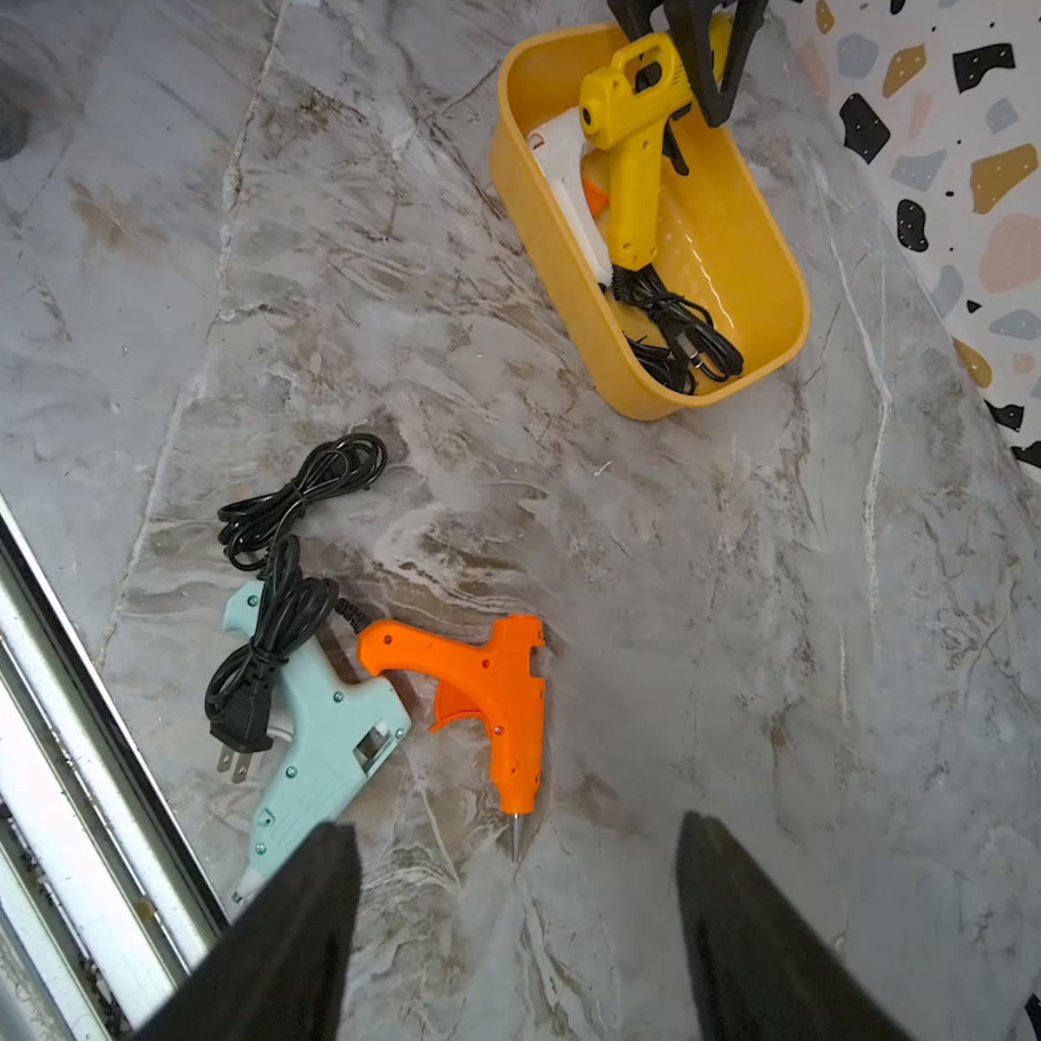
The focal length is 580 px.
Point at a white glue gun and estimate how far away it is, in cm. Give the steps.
Position in the image: (559, 142)
Opposite edges: (551, 119), (601, 285)
Size in the image = √((601 - 551)² + (285 - 119)²) = 173 px
True size ≈ 11.4 cm
Depth = focal length × true size / size in the image = 580 × 11.4 / 173 = 38.2 cm
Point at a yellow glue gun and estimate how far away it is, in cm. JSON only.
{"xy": [633, 95], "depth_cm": 33.5}
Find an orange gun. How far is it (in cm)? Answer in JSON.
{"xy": [489, 684], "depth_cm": 32.8}
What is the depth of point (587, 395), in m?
0.410
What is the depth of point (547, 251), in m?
0.373
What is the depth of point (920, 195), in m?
0.550
